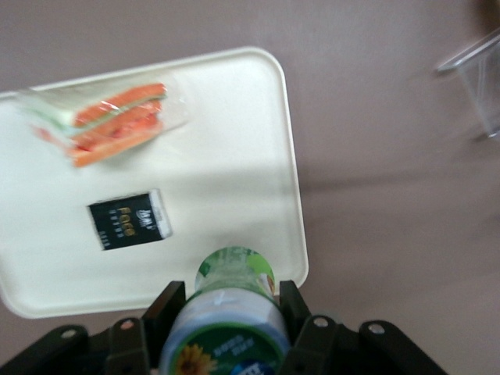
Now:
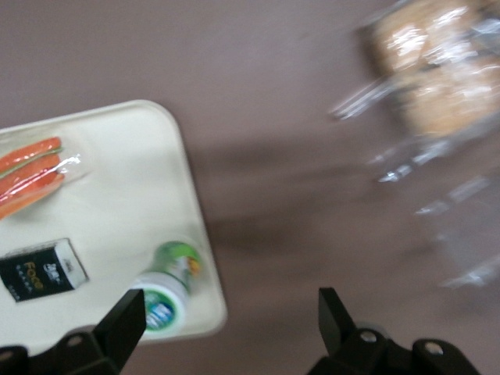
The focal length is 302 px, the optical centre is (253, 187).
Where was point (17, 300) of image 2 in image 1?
[106, 247]
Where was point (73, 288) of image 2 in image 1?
[161, 238]
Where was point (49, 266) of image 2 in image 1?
[143, 213]
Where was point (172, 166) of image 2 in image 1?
[272, 117]
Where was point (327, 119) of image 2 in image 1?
[432, 75]
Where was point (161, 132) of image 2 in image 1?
[265, 82]
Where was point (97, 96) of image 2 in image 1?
[205, 44]
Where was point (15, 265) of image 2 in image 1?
[109, 210]
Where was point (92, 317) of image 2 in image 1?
[170, 272]
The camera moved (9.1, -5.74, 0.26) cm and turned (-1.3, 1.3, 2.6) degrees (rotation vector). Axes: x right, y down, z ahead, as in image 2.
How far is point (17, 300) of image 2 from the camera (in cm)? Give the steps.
In image 1: (106, 247)
Lens distortion: small
Without the rotation = (106, 247) rotated by (1.3, -1.3, -2.6) degrees = (101, 247)
Parallax in x = 101 − 17 = 84 px
Pixels from centre = 101 − 253 = -152 px
Depth = (focal length × move right − pixels from centre × move ahead) / parallax = (302 × 9.1 − (-152) × 0.26) / 84 = (2748.2 − (-39.52)) / 84 = 2787.72 / 84 = 33.2 cm
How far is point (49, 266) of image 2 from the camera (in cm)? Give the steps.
In image 1: (143, 213)
Lens distortion: small
Without the rotation = (143, 213) rotated by (1.3, -1.3, -2.6) degrees = (137, 211)
Parallax in x = 137 − 49 = 88 px
Pixels from centre = 137 − 253 = -116 px
Depth = (focal length × move right − pixels from centre × move ahead) / parallax = (302 × 9.1 − (-116) × 0.26) / 88 = (2748.2 − (-30.16)) / 88 = 2778.36 / 88 = 31.6 cm
